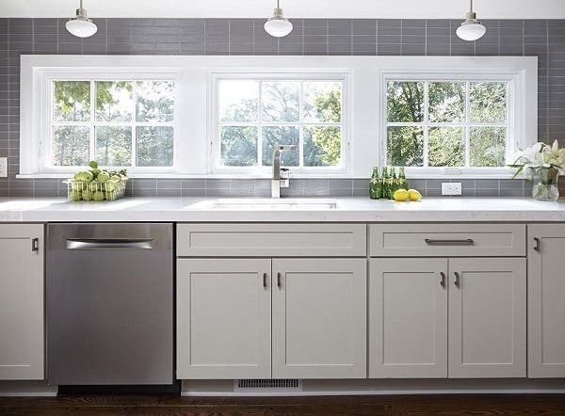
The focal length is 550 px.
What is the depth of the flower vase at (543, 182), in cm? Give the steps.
Edge pixels: (545, 167), (545, 200)
Real size ≈ 18.4 cm
Size in pixels = 200 - 167 = 33 px
Depth = focal length · real size / size in pixels = 550 · 18.4 / 33 = 306.7 cm
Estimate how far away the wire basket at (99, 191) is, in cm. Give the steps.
Edge pixels: (67, 190), (125, 189)
Real size ≈ 31.6 cm
Size in pixels = √((125 - 67)² + (190 - 189)²) = 58 px
Depth = focal length · real size / size in pixels = 550 · 31.6 / 58 = 299.7 cm
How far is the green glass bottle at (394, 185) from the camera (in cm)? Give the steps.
Edge pixels: (393, 166), (392, 199)
Real size ≈ 18.5 cm
Size in pixels = √((393 - 392)² + (199 - 166)²) = 33 px
Depth = focal length · real size / size in pixels = 550 · 18.5 / 33 = 308.3 cm
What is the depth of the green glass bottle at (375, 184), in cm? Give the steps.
Edge pixels: (375, 166), (375, 199)
Real size ≈ 19.1 cm
Size in pixels = 199 - 166 = 33 px
Depth = focal length · real size / size in pixels = 550 · 19.1 / 33 = 318.3 cm
